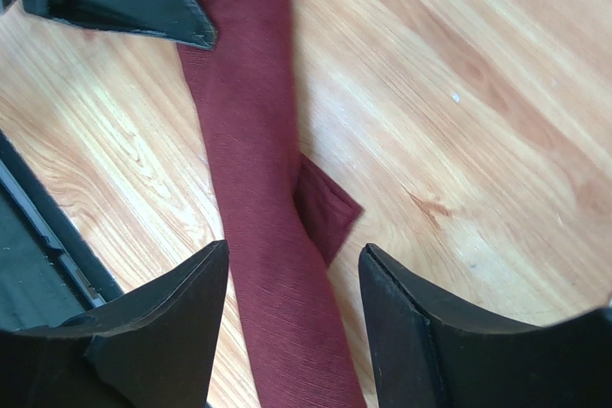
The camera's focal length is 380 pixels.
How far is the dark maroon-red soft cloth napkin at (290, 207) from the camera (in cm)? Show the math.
Actual span ≈ 7.4 cm
Edges: (223, 223), (347, 194)
Apparent span = √((347 − 223)² + (223 − 194)²) = 127 px
Distance = focal length × actual span / apparent span = 380 × 7.4 / 127 = 22.1 cm
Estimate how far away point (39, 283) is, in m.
0.303
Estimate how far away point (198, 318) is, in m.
0.107
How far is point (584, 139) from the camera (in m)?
0.180
